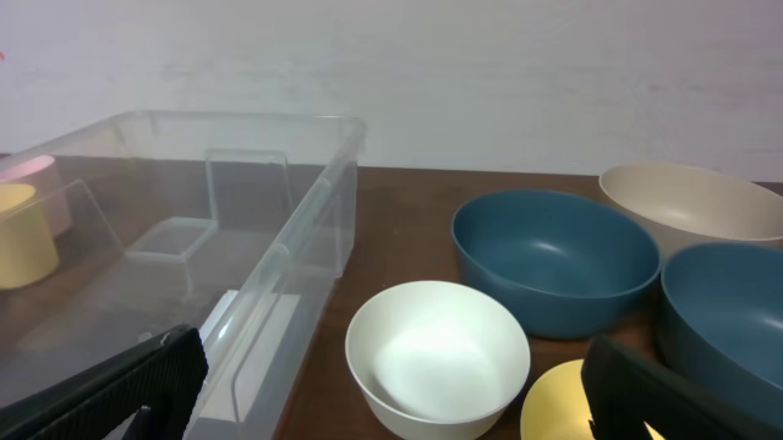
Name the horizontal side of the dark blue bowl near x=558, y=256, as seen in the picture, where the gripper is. left
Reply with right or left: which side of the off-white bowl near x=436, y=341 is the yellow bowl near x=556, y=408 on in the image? right
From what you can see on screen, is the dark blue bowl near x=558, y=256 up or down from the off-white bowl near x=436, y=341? up
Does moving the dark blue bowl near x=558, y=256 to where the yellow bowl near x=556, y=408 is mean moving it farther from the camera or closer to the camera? closer
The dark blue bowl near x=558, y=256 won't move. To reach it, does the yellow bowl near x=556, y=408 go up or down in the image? up
